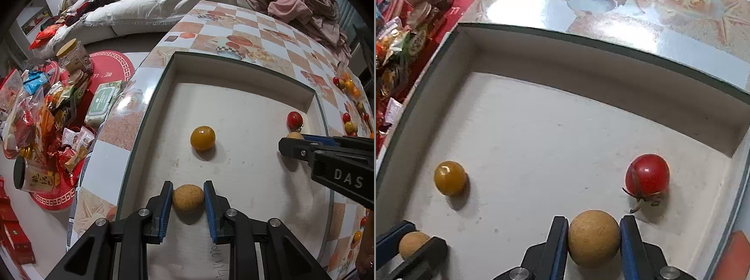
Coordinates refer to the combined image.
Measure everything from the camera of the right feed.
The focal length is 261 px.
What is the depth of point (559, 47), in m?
0.147
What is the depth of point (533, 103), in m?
0.165
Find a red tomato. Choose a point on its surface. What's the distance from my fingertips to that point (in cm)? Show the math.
Where the fingertips would meet: at (594, 230), depth ~ 12.9 cm
Red tomato: at (647, 174), depth ~ 12.0 cm
Forward = object depth - fingertip depth = 12.0 - 12.9 = -0.9 cm
Right of the fingertips ~ 2.5 cm
Down from the fingertips ~ -2.9 cm
Total distance = sqrt(forward**2 + right**2 + down**2) = sqrt((-0.9)**2 + 2.5**2 + (-2.9)**2) = 3.9 cm
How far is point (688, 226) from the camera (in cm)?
12.9
